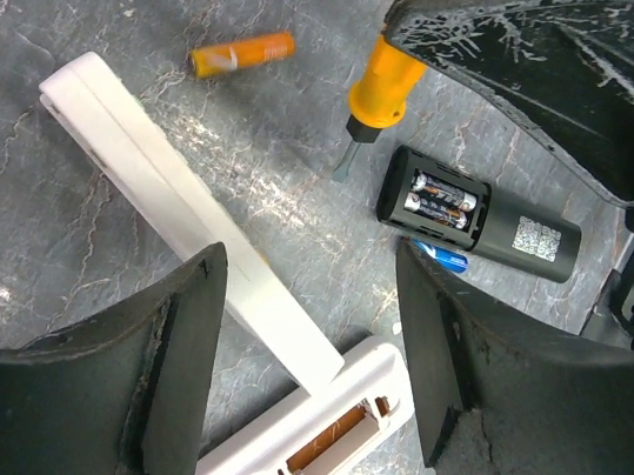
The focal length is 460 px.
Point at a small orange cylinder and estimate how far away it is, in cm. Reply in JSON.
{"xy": [211, 60], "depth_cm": 17.8}
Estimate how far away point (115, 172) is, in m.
0.143
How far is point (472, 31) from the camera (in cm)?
10.1
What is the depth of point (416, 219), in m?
0.228
